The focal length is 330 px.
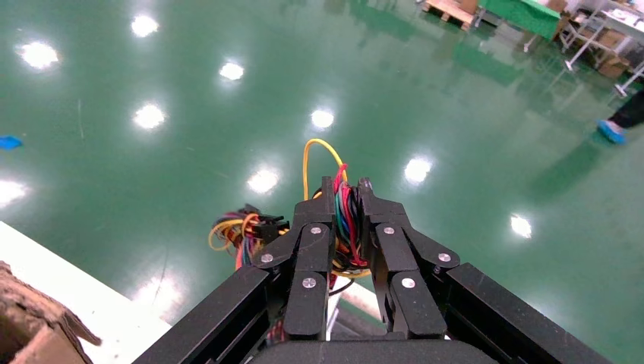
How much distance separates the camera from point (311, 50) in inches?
120.15

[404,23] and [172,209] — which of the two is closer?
[172,209]

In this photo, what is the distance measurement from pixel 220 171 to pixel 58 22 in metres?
1.575

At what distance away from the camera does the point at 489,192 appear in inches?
93.00

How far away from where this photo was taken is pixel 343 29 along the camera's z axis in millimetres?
3671

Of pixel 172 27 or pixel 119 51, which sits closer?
pixel 119 51

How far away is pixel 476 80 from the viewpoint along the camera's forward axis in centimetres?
379.4

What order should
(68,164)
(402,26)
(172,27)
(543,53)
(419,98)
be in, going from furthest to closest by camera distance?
(543,53) → (402,26) → (419,98) → (172,27) → (68,164)

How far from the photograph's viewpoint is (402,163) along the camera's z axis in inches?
89.38

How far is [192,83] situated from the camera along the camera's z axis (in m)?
2.119

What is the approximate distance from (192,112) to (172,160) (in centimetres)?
42.4

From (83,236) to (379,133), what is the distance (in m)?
1.865

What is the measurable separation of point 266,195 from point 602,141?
412.4 cm

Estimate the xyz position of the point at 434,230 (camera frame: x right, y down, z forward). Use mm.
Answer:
(631, 260, 1901)

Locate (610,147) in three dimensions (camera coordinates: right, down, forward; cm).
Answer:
(324.6, -43.5, 372.2)

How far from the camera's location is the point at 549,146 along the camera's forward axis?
10.531ft

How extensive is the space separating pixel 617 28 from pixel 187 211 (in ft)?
22.812

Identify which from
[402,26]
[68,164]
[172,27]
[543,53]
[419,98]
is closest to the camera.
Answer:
[68,164]

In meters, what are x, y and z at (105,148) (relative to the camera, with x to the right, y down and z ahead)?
(-1.036, -0.177, 1.553)

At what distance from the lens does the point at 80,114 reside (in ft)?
5.381

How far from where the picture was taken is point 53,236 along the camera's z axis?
1202 mm

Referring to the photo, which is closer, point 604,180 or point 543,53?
point 604,180

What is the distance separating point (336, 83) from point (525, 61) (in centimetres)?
353.2
